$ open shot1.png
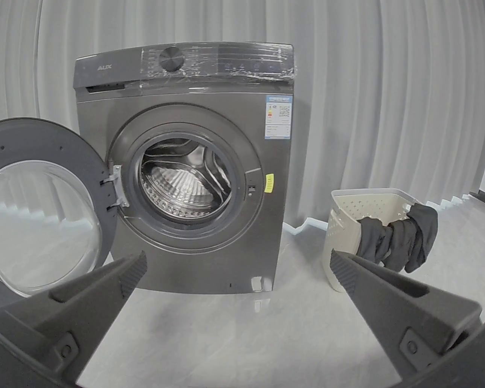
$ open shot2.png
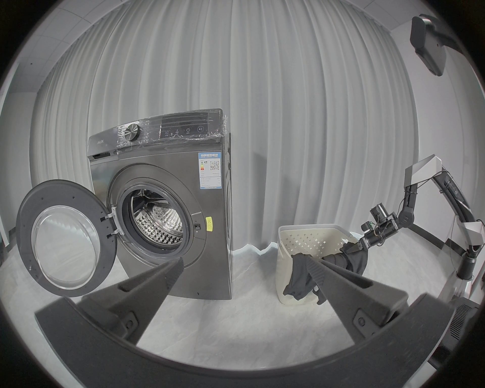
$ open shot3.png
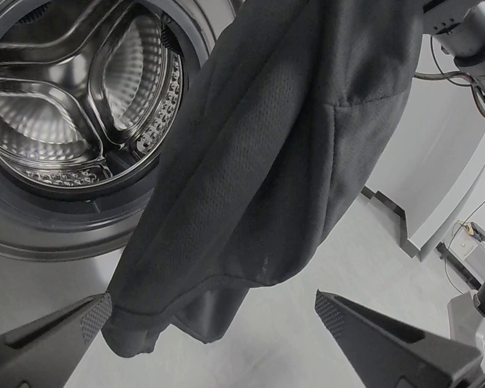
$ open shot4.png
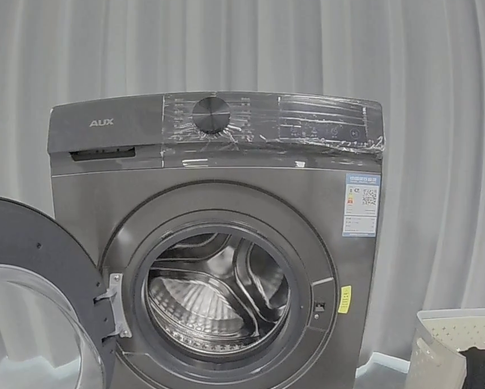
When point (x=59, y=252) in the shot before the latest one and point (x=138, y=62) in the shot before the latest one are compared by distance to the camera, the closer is point (x=59, y=252) in the shot before the latest one.
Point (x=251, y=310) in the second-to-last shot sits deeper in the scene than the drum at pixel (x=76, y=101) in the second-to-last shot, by 26.9 centimeters.
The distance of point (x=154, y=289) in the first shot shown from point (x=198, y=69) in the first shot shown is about 81.6 centimeters.
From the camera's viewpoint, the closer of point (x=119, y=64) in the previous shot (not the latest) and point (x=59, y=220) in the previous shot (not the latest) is point (x=59, y=220) in the previous shot (not the latest).
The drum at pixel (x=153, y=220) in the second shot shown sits 70.5 centimeters from the camera.
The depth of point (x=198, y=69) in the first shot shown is 39.5 centimeters.
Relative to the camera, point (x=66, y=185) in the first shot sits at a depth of 34.8 centimeters.
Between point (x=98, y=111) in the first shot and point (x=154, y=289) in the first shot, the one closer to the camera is point (x=98, y=111) in the first shot.
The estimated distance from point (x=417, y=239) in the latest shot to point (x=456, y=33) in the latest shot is 79.3 centimeters.
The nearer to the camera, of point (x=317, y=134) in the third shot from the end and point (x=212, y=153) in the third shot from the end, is point (x=212, y=153) in the third shot from the end.
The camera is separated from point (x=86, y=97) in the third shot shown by 40.4 centimeters.
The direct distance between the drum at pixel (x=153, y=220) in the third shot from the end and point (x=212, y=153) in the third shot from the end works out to 61.7 centimeters.
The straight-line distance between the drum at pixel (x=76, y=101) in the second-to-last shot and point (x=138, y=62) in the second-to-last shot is 18.5 centimeters.
